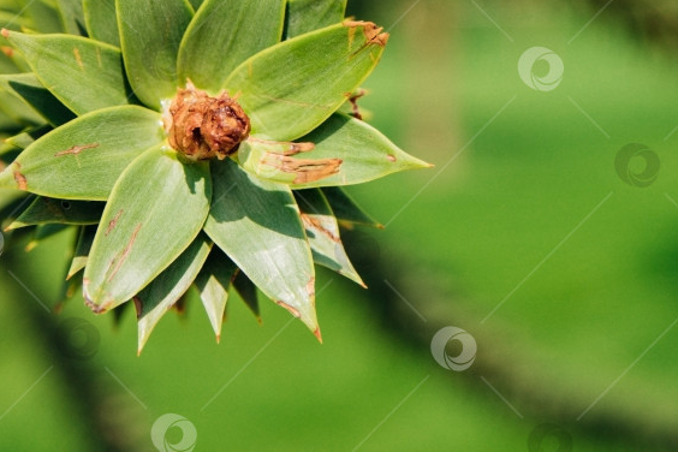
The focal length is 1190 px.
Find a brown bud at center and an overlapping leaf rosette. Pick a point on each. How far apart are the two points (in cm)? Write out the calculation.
Brown bud at center: at (206, 124), depth ≈ 21.5 cm
Overlapping leaf rosette: at (174, 117), depth ≈ 22.3 cm
Difference in the image plane ≈ 0.7 cm
Depth difference = 22.3 - 21.5 = 0.8 cm
Total distance = sqrt(difference in the image plane^2 + depth difference^2) = sqrt(0.7^2 + 0.8^2) = 1.1 cm
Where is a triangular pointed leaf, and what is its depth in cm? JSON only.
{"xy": [148, 19], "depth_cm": 22.5}
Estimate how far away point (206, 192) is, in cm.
22.4
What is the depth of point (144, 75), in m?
0.229
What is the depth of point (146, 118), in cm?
22.9
